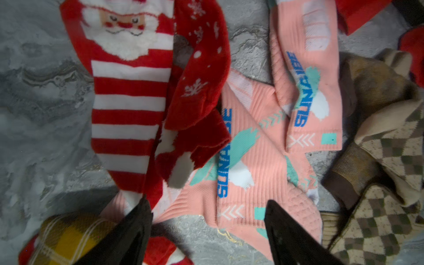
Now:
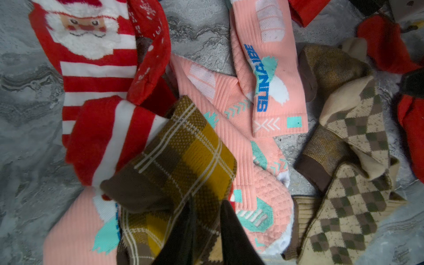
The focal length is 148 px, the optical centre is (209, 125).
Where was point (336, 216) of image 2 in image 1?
[362, 236]
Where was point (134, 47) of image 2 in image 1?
[170, 48]
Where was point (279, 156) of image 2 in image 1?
[310, 173]
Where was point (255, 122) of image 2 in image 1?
[291, 136]
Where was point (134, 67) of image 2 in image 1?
[169, 69]
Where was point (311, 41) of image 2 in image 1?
[351, 50]
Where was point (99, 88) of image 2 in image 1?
[131, 91]
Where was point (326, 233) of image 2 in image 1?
[348, 251]
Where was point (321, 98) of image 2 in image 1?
[357, 114]
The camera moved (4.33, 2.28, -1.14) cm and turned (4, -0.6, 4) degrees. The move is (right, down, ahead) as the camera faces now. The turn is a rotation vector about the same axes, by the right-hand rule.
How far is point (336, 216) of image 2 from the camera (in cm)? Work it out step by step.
In image 1: (362, 236)
Lens distortion: small, but non-square pixels can throw off triangulation
Estimated depth ≈ 19.0 cm
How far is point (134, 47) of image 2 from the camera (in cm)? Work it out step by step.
In image 1: (170, 48)
Lens distortion: small, but non-square pixels can throw off triangulation
Estimated depth ≈ 17.1 cm
